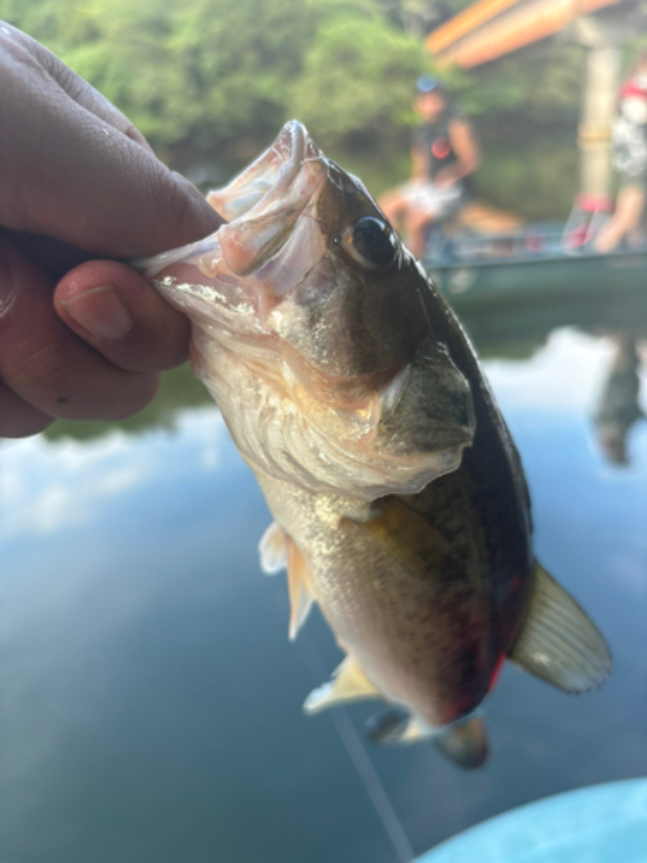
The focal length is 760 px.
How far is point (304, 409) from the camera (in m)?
0.628
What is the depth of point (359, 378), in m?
0.613
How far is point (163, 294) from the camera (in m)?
0.618
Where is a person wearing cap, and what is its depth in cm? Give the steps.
Location: (433, 166)
Endpoints: (414, 254), (445, 90)
Span in pixels = √((445 − 414)² + (254 − 90)²) = 167 px
Physical span ≈ 95.0 cm
Distance = focal length × physical span ÷ span in pixels = 760 × 95.0 ÷ 167 = 432.3 cm
